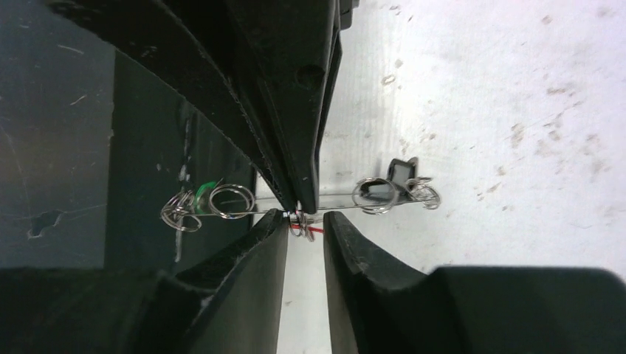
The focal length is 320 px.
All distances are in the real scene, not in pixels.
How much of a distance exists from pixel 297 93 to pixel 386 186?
0.199 meters

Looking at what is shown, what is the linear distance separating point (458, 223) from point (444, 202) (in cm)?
2.2

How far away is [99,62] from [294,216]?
26.0 cm

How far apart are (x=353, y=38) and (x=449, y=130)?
11.7 cm

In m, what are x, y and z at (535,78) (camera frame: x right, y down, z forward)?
(0.196, -0.085, 0.277)

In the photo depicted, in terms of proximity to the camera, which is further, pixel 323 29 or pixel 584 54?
pixel 584 54

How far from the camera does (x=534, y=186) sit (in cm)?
28.1

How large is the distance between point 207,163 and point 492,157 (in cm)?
25.4

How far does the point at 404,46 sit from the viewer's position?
0.279 m

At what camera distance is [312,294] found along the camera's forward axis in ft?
0.962

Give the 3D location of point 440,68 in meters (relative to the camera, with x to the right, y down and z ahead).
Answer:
(0.113, -0.094, 0.279)

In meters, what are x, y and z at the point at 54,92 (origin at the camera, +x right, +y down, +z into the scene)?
(-0.236, -0.077, 0.292)

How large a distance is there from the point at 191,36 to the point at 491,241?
298mm

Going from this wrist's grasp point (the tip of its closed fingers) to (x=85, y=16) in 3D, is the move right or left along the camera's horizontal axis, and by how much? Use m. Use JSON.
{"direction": "left", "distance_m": 0.042}

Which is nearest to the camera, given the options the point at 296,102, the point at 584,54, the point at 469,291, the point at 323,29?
the point at 469,291

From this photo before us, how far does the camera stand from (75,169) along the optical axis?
0.967 feet

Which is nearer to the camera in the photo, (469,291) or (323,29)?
(469,291)

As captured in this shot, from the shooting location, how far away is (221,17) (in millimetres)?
79

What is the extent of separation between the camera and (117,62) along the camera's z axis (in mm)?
288

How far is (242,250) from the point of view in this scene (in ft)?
0.306

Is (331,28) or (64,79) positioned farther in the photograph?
(64,79)

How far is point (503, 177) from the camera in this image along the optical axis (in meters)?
0.282

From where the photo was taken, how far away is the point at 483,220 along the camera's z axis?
284 millimetres

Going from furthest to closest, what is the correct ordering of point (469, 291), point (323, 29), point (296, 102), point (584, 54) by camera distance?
point (584, 54)
point (296, 102)
point (323, 29)
point (469, 291)

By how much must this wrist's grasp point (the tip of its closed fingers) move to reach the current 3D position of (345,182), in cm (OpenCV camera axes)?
(3.4, -1.3, 13.8)

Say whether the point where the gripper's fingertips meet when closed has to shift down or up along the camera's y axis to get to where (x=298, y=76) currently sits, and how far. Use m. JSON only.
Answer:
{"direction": "up", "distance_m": 0.046}

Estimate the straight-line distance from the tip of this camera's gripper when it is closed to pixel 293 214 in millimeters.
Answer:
5
